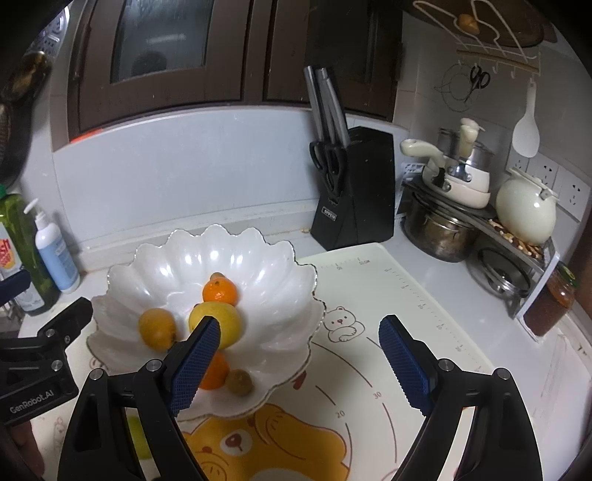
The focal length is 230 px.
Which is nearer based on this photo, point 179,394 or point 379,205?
point 179,394

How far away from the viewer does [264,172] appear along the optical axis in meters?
0.400

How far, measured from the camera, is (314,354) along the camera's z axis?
0.838ft

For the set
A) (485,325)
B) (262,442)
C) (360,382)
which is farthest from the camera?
(485,325)

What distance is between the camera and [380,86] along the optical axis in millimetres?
438

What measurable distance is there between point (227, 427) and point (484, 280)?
1.832ft

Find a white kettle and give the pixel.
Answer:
(525,211)

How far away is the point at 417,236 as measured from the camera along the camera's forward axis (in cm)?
46.8

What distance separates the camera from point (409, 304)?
1.089 ft

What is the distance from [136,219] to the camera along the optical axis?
0.334 metres

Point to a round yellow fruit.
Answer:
[222, 321]

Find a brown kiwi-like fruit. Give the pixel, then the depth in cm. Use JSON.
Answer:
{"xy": [239, 381], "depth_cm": 18.1}

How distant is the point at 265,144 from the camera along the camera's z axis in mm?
369

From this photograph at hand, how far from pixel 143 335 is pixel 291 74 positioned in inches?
19.78

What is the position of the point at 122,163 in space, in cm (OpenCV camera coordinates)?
(-29.1, -15.0, 26.9)

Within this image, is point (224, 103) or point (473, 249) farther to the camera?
point (473, 249)

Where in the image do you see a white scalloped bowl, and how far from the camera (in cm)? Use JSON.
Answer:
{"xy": [281, 326], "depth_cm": 26.7}

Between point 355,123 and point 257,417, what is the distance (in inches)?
20.43

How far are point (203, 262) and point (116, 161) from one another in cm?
23.6

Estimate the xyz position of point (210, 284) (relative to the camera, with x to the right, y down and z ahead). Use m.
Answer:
(-0.112, 0.037, 0.273)

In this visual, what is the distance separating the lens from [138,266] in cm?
27.3

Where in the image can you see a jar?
(551, 300)

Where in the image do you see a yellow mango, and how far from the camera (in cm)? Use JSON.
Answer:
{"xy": [156, 329], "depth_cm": 20.6}
